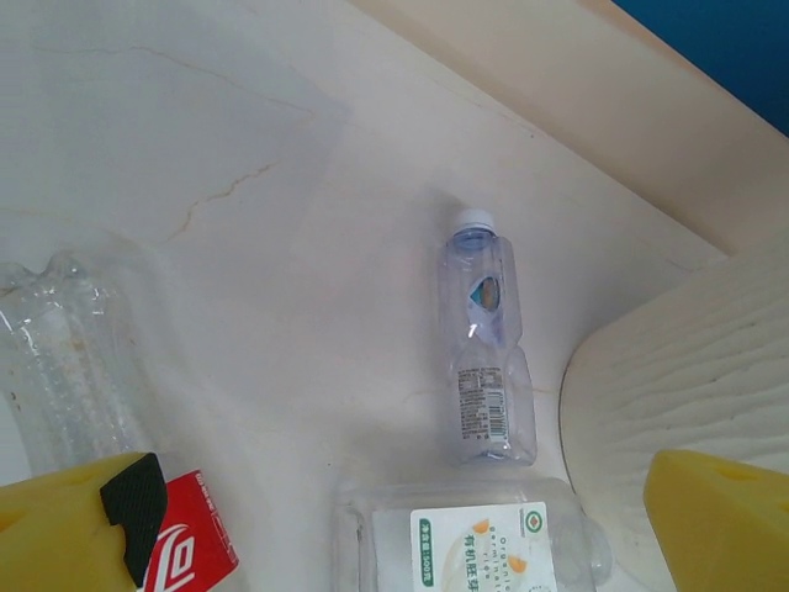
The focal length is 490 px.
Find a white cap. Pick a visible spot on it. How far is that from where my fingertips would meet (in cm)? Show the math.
Where the fingertips would meet: pixel (403, 475), depth ≈ 9.4 cm
White cap: pixel (470, 218), depth ≈ 35.8 cm
Forward = object depth - fingertip depth = 35.8 - 9.4 = 26.4 cm
Right of the fingertips ≈ 5.4 cm
Down from the fingertips ≈ -9.1 cm
Straight-line distance = √(forward² + right² + down²) = √(26.4² + 5.4² + (-9.1)²) = 28.4 cm
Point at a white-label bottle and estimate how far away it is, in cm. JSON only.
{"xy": [491, 413], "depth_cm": 28.1}
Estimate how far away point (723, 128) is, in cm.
45.3
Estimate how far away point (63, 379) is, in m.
0.203
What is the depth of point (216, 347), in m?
0.281
